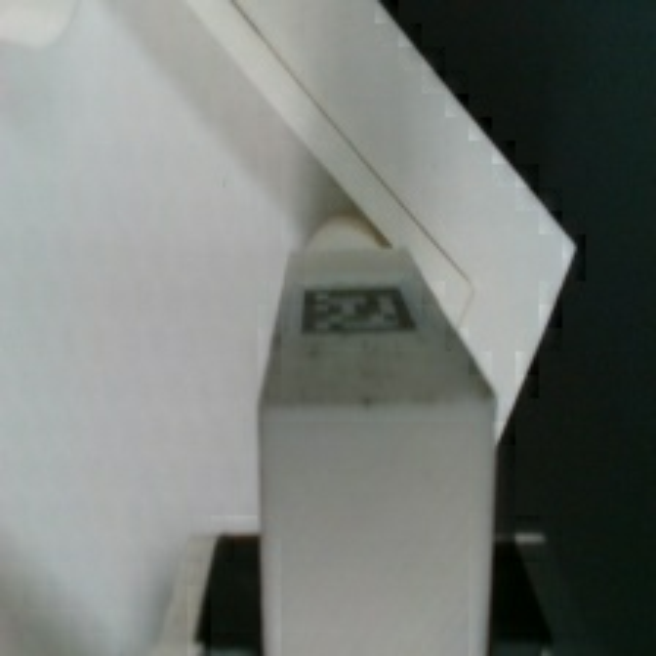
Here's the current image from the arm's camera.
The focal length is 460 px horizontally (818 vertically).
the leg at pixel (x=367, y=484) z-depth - 6.4 centimeters
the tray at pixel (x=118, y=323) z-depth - 15.2 centimeters
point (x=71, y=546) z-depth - 16.2 centimeters
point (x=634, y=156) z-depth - 15.1 centimeters
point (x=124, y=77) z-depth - 14.2 centimeters
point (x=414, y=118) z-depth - 12.1 centimeters
